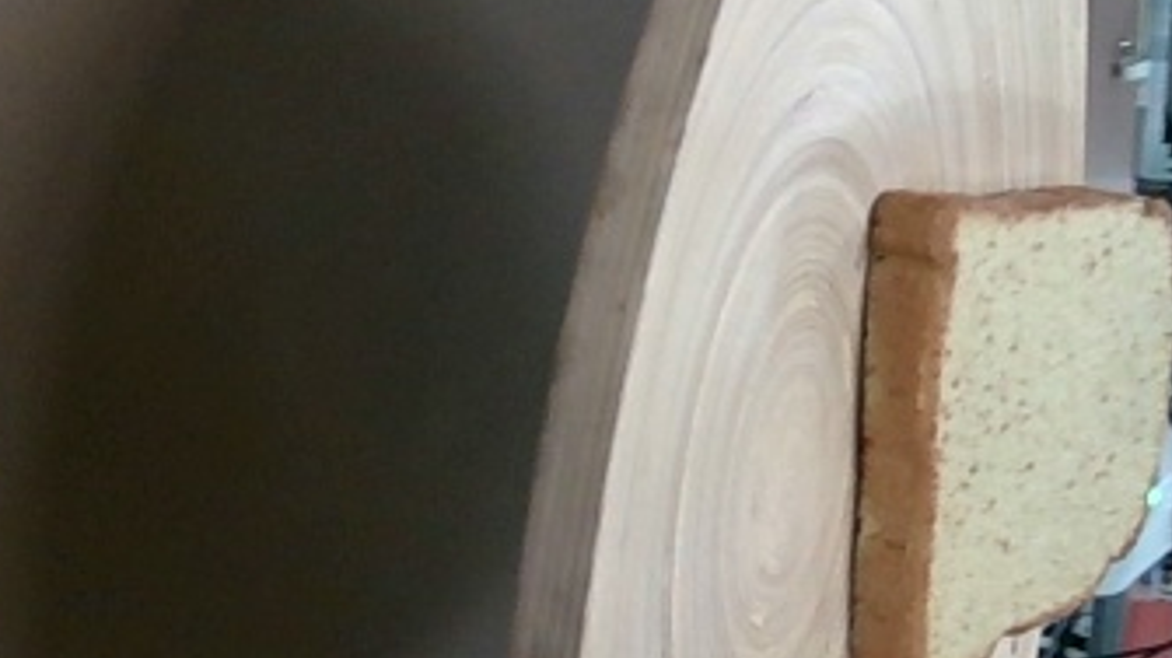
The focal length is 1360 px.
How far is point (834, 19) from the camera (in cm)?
22.8
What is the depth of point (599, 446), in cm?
13.0
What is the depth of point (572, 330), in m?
0.136
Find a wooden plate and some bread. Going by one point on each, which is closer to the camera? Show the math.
Wooden plate: at (865, 33), depth ~ 24.2 cm
Bread: at (1019, 306), depth ~ 29.6 cm
Compare the depths: 24.2 < 29.6
Closer to the camera: wooden plate
